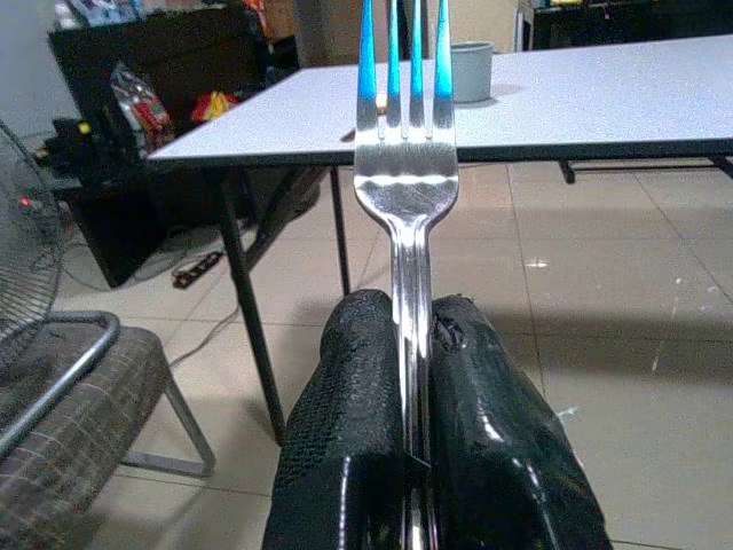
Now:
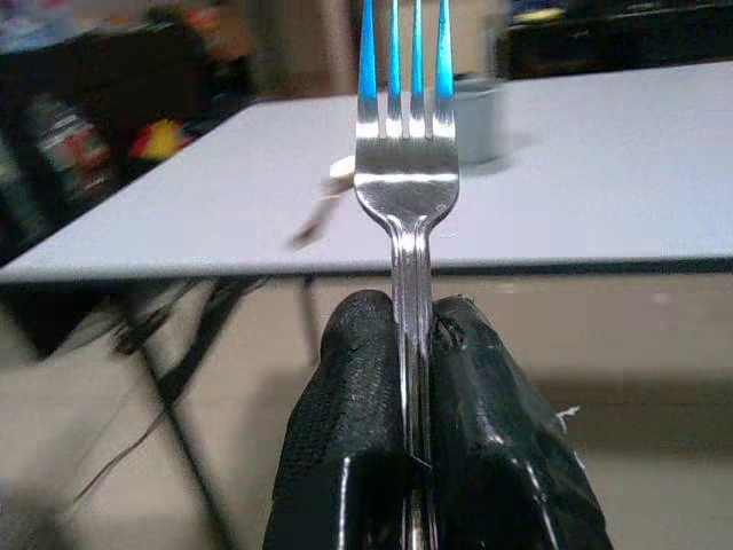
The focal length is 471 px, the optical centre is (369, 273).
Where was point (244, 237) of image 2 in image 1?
[304, 138]
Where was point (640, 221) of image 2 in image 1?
[578, 126]
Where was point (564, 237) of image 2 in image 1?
[522, 134]
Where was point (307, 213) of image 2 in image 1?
[348, 126]
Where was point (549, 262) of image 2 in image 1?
[507, 146]
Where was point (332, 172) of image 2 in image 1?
hidden
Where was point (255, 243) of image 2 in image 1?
[312, 141]
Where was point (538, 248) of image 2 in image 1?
[503, 139]
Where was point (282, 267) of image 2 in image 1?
[331, 151]
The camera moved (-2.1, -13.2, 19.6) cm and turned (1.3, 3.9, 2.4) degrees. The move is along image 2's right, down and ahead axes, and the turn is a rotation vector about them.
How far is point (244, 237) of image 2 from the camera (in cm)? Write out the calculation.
Match in image 1: (304, 138)
Lens distortion: small
With the camera's turn undone = (304, 138) rotated by (-1.3, -3.9, -2.4) degrees = (266, 151)
Parallax in y = 151 - 237 = -86 px
Pixels from centre = 151 - 273 = -122 px
Depth = (focal length × move down - pixels from centre × move ahead) / parallax = (471 × (-13.2) - (-122) × 19.6) / (-86) = (-6217.2 - (-2391.2)) / (-86) = -3826 / (-86) = 44.5 cm
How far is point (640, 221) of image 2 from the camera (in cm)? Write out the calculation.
Match in image 1: (578, 126)
Lens distortion: small
With the camera's turn undone = (578, 126) rotated by (-1.3, -3.9, -2.4) degrees = (534, 134)
Parallax in x = 534 - 640 = -106 px
Pixels from centre = 534 - 369 = 165 px
Depth = (focal length × move right - pixels from centre × move ahead) / parallax = (471 × (-2.1) - 165 × 19.6) / (-106) = (-989.1 - 3234) / (-106) = -4223.1 / (-106) = 39.8 cm
